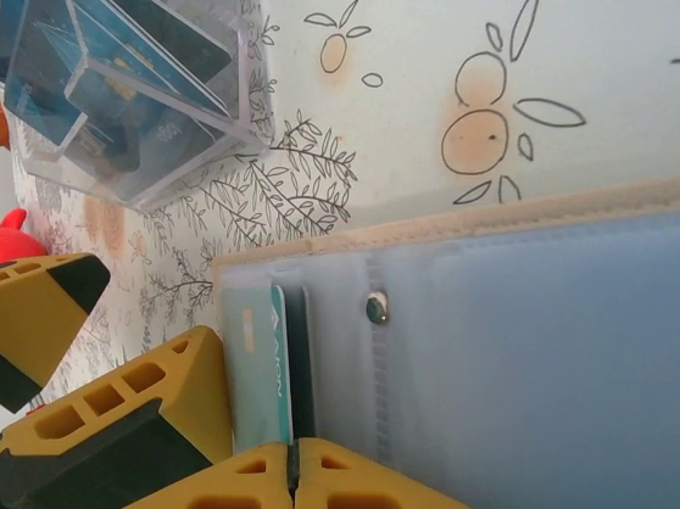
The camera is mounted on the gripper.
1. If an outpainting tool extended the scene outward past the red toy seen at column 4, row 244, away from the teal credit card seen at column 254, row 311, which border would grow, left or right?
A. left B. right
A. left
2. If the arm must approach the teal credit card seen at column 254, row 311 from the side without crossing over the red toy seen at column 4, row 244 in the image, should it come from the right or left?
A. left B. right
B. right
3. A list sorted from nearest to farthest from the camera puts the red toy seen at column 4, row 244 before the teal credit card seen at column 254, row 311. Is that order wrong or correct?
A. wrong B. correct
A. wrong
